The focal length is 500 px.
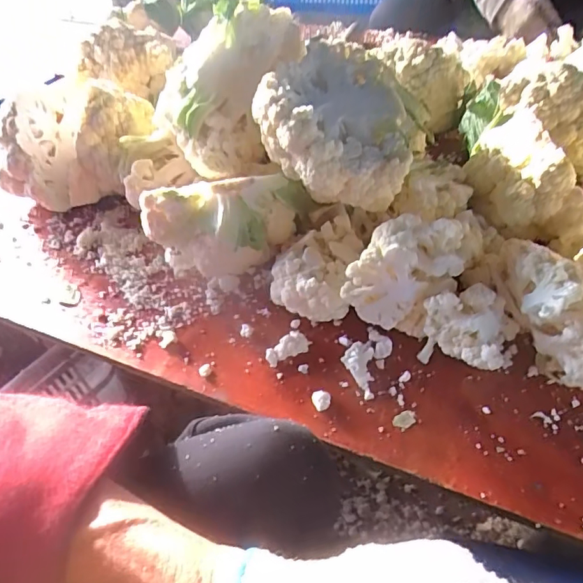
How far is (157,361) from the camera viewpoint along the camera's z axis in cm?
43.6

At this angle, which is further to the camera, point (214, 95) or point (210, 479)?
point (214, 95)

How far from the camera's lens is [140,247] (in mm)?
540

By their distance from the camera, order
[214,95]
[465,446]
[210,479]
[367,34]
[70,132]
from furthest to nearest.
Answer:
1. [367,34]
2. [70,132]
3. [214,95]
4. [465,446]
5. [210,479]

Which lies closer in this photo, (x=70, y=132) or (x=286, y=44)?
(x=286, y=44)

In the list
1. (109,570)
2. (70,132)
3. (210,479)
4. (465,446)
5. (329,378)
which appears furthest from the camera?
(70,132)

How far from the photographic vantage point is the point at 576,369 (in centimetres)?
37.0

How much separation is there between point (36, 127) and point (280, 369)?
421mm

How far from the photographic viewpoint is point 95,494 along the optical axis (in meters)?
0.216

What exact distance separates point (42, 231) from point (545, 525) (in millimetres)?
568

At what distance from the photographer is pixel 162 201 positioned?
0.454 m

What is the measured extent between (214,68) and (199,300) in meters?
0.216

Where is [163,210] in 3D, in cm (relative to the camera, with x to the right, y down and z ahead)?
(-11.6, -7.4, 45.5)

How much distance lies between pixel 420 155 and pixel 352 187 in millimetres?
130

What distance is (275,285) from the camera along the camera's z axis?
0.444 meters

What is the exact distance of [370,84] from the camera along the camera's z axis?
46.2cm

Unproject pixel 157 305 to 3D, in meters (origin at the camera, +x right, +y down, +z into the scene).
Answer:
(-0.130, 0.014, 0.483)

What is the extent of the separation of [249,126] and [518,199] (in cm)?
26.5

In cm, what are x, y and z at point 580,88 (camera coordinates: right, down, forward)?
(30.6, -21.5, 53.0)

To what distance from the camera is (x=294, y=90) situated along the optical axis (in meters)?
0.432

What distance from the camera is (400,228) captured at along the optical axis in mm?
400

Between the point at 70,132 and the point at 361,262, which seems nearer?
the point at 361,262

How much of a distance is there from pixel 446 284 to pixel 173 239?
24.9cm
